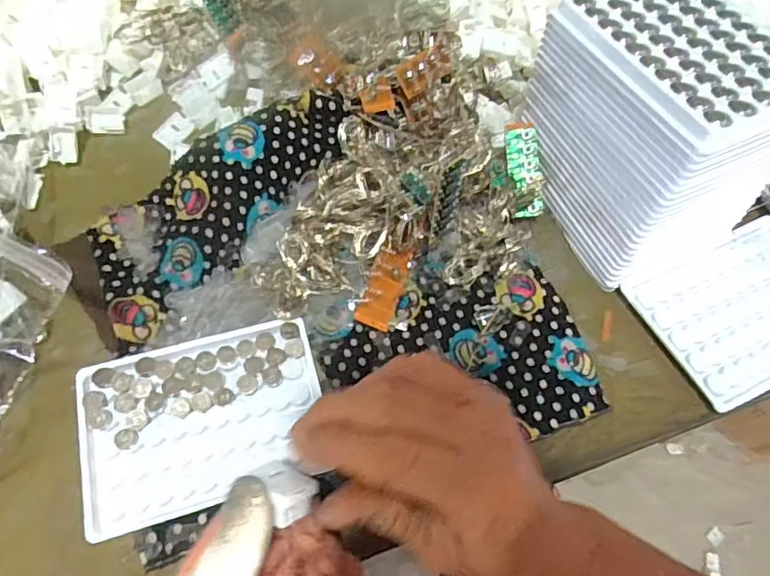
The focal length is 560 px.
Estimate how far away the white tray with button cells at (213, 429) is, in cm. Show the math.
Endpoints: (78, 453), (322, 393)
Real span ≈ 14.0 cm
Span in the image = √((322 − 78)² + (453 − 393)²) = 251 px
Depth = focal length × real span ÷ span in the image = 560 × 14.0 ÷ 251 = 31.2 cm
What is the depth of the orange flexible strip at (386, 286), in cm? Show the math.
Endpoints: (407, 250), (374, 329)
Real span ≈ 5.4 cm
Span in the image = √((407 − 374)² + (329 − 250)²) = 86 px
Depth = focal length × real span ÷ span in the image = 560 × 5.4 ÷ 86 = 35.2 cm
